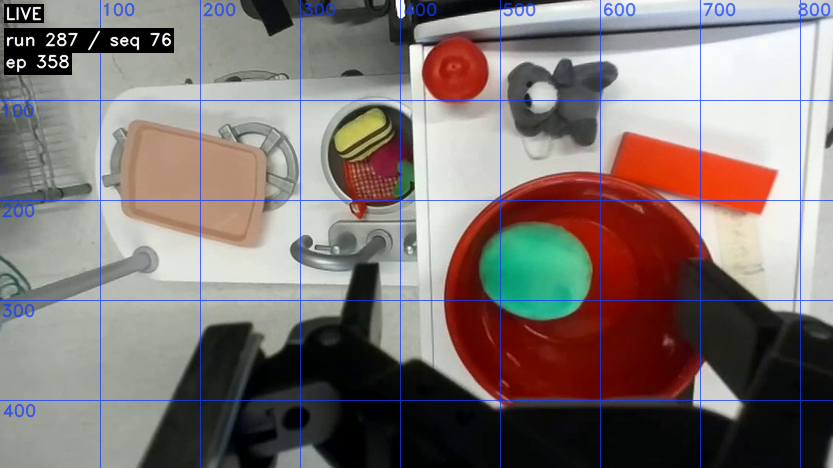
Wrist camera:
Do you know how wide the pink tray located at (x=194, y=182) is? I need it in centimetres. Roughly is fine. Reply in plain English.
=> 15 centimetres wide.
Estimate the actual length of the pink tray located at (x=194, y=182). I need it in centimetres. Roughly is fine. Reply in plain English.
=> Somewhere around 23 centimetres.
